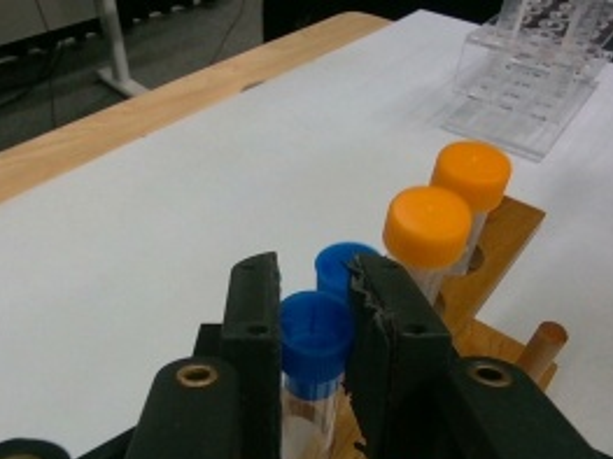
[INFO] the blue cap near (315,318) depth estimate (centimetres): 9.0
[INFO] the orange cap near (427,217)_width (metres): 0.021
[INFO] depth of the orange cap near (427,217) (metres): 0.126
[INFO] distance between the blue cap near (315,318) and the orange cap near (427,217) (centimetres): 5.3
